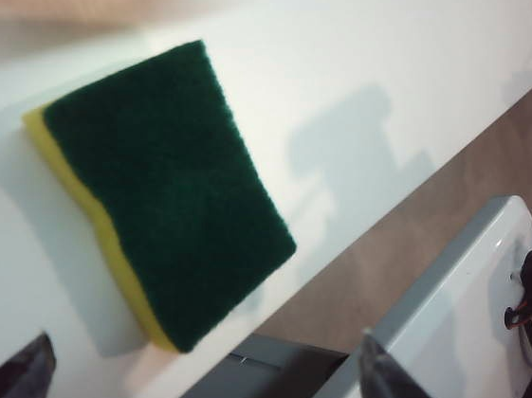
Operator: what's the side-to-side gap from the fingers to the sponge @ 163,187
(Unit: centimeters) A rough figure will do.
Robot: 2 left
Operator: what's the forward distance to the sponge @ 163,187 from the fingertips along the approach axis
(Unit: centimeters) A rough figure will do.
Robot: 7
